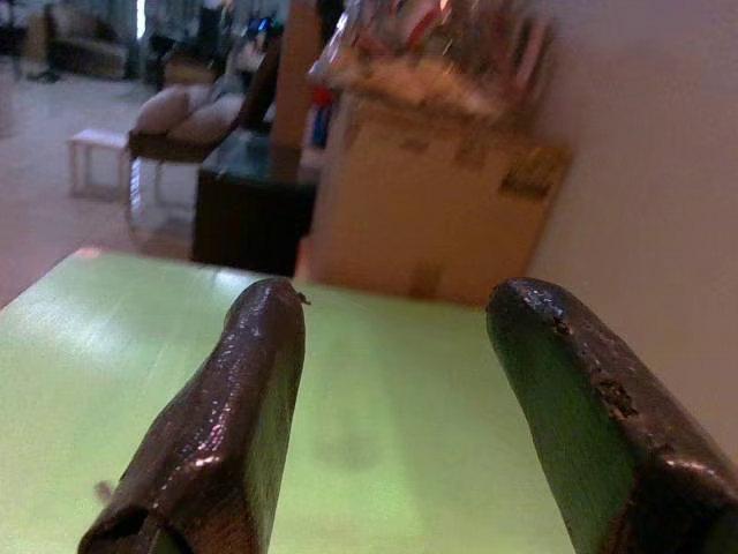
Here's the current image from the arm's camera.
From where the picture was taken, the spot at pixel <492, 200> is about 66.3cm away.
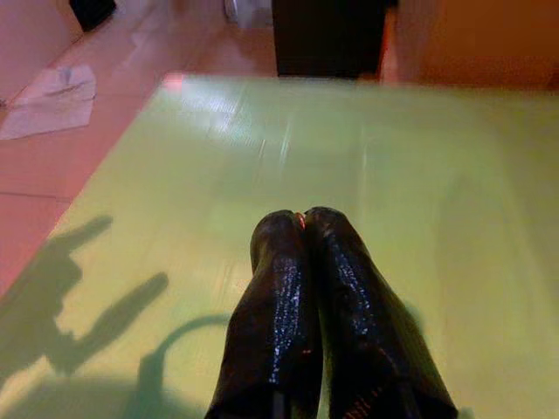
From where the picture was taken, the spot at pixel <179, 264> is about 25.3cm away.
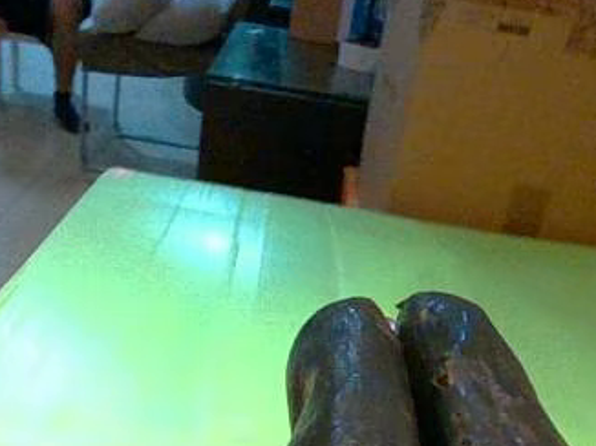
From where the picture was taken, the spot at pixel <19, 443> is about 39.5cm away.
